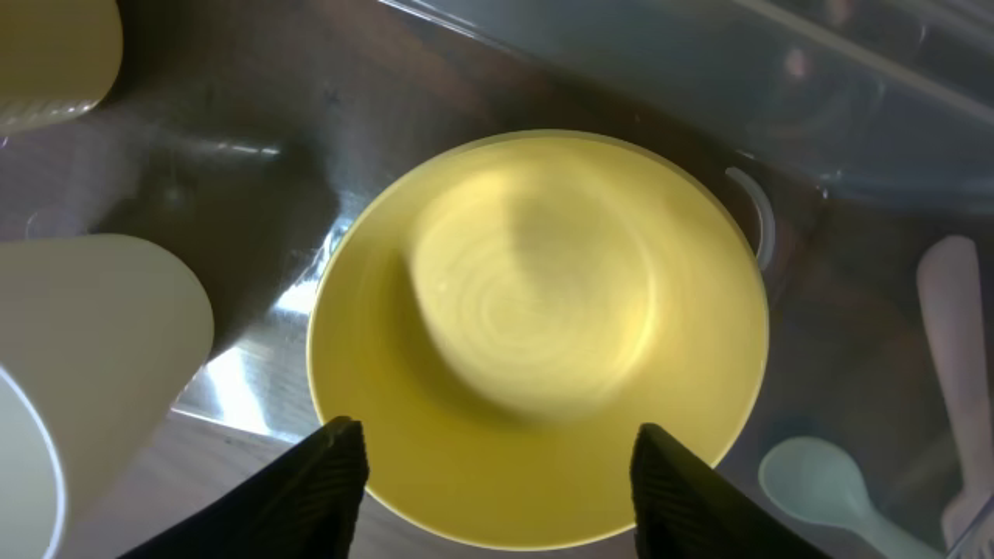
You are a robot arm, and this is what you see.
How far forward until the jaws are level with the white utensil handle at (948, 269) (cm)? 9.4cm
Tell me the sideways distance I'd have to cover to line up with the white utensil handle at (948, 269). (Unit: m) 0.164m to the right
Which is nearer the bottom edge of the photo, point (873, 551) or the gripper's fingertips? point (873, 551)
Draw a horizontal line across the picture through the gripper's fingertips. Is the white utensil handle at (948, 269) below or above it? above
